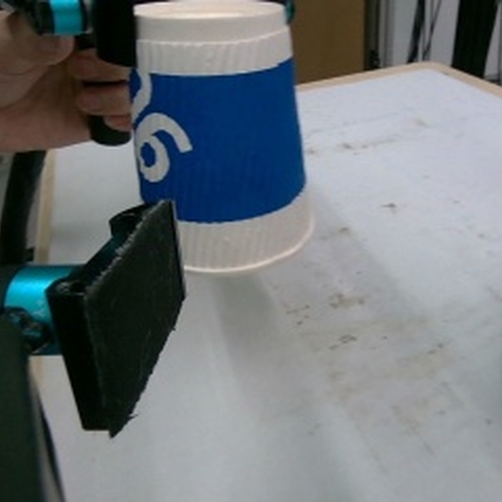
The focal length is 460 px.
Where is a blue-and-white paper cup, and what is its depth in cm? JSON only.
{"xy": [218, 141], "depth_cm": 15.5}
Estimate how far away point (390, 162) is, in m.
0.43
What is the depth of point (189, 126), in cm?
15.3
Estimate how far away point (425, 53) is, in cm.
129.2
